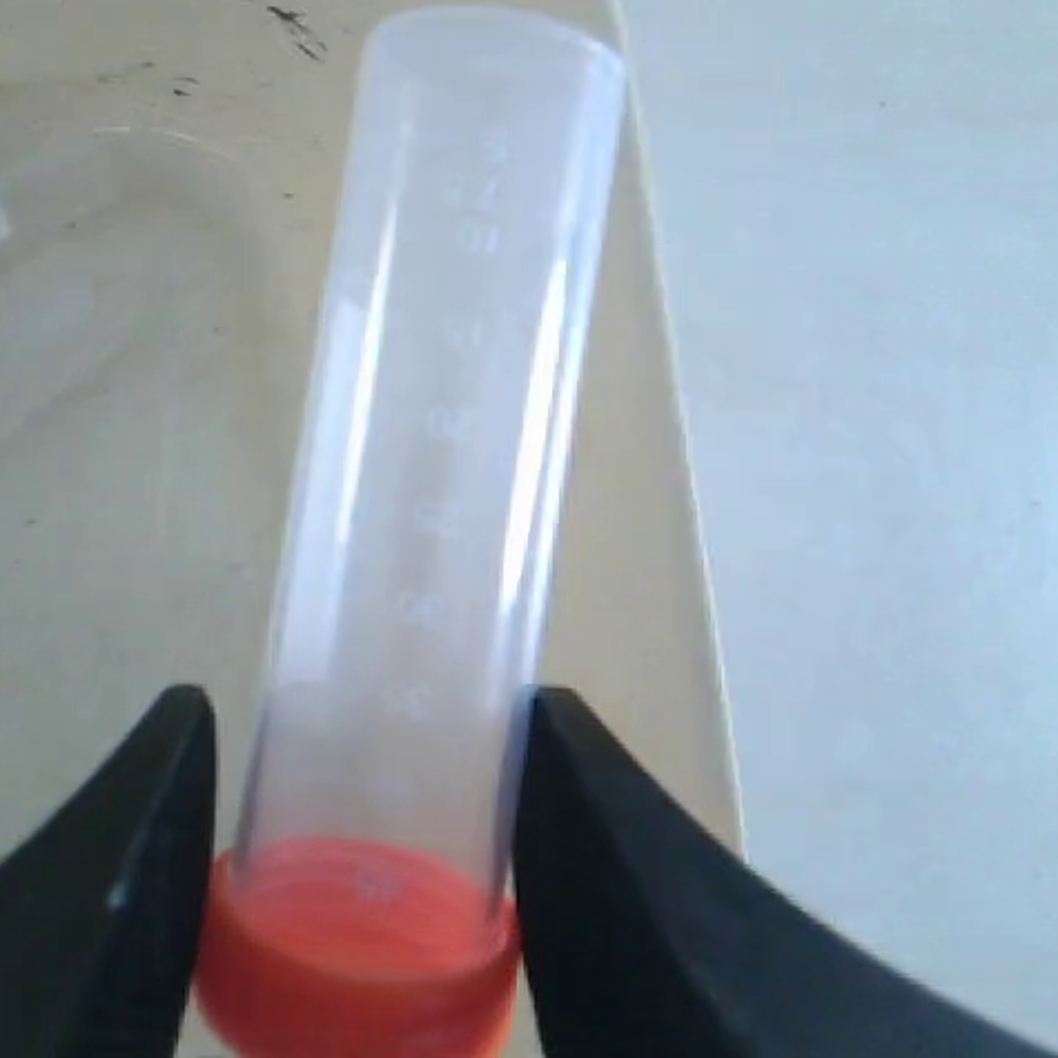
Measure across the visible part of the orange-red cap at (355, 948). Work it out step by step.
Actual span ≈ 3.1 cm
Edge pixels: (201, 948), (517, 948)
Apparent span = 517 - 201 = 316 px
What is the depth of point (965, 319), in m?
0.346
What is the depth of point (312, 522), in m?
0.120
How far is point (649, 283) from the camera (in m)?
0.313
